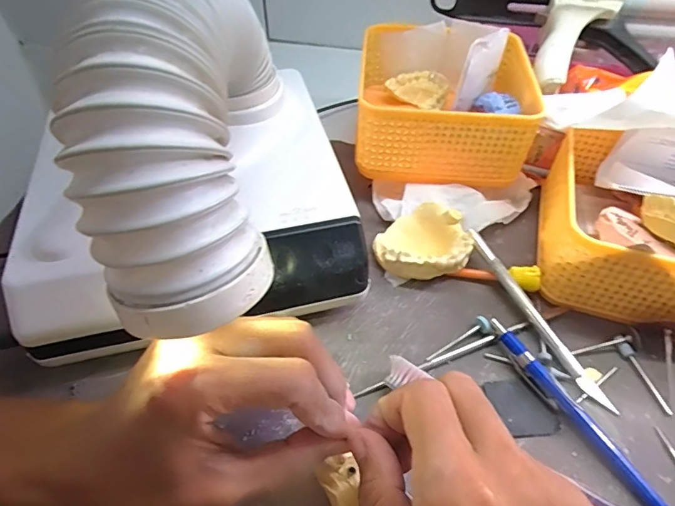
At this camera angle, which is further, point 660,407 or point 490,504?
point 660,407

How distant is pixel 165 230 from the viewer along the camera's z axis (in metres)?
0.15

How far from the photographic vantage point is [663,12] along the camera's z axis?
15.90 inches

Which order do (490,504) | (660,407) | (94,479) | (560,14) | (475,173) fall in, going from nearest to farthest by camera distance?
(490,504)
(94,479)
(660,407)
(475,173)
(560,14)

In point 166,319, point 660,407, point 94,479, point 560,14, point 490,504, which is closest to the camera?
point 490,504

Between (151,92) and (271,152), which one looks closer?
(151,92)

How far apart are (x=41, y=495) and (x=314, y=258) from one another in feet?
0.54

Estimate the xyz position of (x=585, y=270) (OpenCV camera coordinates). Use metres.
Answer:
(0.148, 0.011, 0.275)

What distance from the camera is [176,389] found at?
0.17 metres

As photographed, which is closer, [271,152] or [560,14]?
[271,152]

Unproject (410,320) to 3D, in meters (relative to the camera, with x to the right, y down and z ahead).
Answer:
(0.048, 0.044, 0.300)

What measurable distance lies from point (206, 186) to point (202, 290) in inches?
1.44

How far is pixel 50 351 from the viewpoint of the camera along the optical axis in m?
0.26

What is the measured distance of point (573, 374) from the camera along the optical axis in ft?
0.88

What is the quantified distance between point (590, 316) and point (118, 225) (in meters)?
0.28

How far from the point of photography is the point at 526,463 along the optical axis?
154 mm

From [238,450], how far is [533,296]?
0.22 meters

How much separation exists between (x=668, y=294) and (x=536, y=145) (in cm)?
15.9

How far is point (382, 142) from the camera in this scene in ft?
1.09

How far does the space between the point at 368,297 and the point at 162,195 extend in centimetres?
18.5

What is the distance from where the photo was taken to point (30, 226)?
0.27 meters

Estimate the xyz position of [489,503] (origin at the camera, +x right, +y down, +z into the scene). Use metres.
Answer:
(0.046, 0.076, 0.139)

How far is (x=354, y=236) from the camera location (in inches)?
10.44
